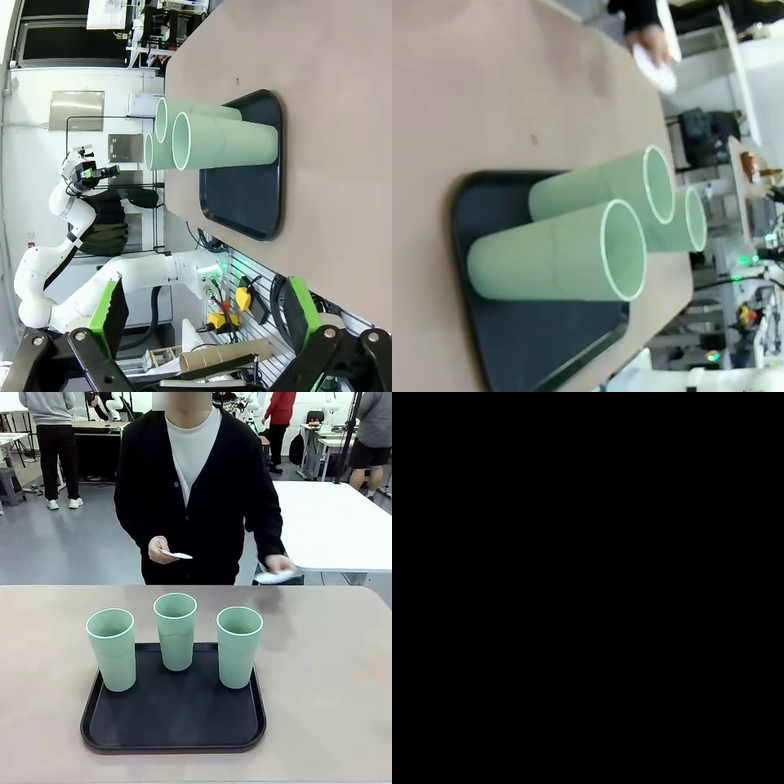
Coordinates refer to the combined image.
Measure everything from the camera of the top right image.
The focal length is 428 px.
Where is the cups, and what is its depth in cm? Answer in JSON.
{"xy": [563, 253], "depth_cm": 34.4}
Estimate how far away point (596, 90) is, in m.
0.718
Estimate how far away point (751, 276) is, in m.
2.106
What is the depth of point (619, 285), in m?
0.386
